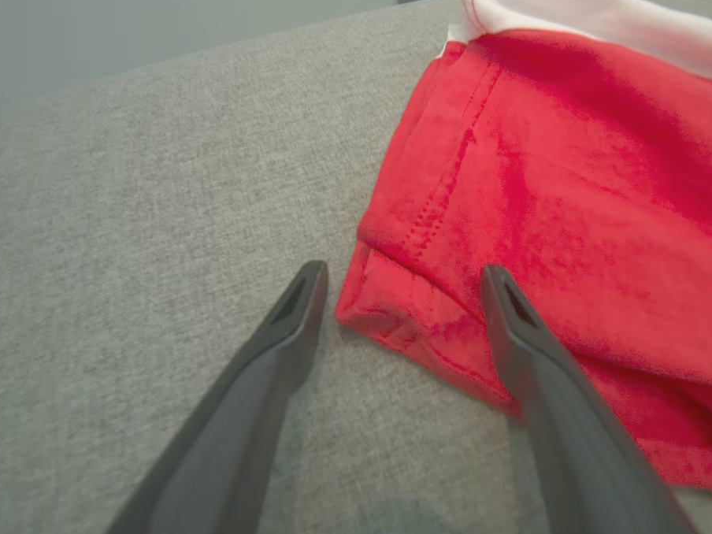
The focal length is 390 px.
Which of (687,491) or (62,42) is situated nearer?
(687,491)

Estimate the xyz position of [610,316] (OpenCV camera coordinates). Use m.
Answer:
(0.059, 0.012, 0.085)

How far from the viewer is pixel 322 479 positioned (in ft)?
0.280

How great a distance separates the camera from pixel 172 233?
130 mm

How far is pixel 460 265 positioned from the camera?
0.101 metres

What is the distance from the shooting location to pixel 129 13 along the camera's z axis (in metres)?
0.465

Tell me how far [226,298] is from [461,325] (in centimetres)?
6.5

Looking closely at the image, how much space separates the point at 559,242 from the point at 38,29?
0.607m

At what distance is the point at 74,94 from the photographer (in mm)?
200

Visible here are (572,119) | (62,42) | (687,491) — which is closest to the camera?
(687,491)

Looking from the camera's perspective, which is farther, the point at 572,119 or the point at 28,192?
the point at 28,192

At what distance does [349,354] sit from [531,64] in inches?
4.97

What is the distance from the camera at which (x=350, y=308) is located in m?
0.098

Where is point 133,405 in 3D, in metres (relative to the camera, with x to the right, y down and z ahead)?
(-0.055, 0.034, 0.100)

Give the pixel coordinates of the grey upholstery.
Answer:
(85,260)

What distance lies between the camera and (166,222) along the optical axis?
133mm

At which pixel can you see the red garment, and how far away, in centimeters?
(637, 220), 9.7 centimeters

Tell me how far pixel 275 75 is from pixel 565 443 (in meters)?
0.184

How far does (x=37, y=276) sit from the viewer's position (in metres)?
0.127
